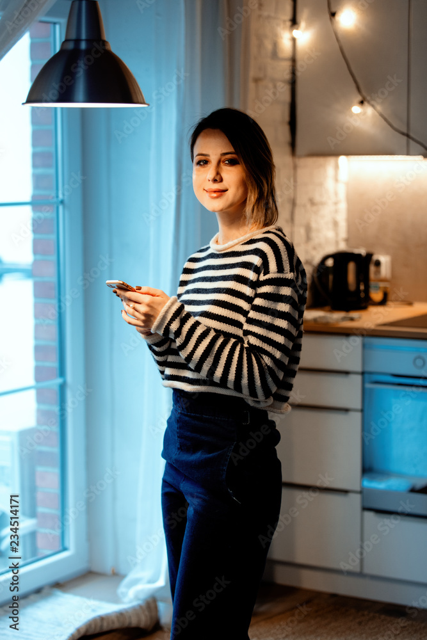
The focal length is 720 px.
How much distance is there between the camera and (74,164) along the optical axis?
101 inches

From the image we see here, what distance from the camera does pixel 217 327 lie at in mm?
1536

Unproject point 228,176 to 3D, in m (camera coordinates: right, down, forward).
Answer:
(0.03, -0.32, 1.59)

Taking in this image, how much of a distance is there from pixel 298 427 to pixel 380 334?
458 mm

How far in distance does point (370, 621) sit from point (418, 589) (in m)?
0.23

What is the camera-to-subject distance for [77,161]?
2.57m

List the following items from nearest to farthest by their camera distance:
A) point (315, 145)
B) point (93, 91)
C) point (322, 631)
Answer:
point (93, 91) < point (322, 631) < point (315, 145)

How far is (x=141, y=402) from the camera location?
8.53 feet

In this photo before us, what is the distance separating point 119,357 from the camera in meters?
2.61

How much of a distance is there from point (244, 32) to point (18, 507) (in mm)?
1748

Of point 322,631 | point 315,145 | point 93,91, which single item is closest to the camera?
point 93,91

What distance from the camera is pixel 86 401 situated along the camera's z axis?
2684 millimetres

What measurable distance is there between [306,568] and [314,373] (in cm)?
74

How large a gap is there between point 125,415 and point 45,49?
1.30 m

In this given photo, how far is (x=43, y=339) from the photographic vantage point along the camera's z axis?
8.39ft

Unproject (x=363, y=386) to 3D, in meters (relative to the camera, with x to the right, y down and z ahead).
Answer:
(0.54, 0.24, 2.59)

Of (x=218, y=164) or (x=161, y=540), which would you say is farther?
(x=161, y=540)

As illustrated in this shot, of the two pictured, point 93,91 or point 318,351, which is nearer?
point 93,91

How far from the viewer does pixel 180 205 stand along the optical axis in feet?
7.51

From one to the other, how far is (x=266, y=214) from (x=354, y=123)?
1489 mm

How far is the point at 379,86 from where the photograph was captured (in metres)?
2.87

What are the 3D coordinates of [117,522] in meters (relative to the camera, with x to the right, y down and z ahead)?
(-0.36, 0.75, 2.67)

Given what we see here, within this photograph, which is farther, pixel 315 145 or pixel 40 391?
pixel 315 145
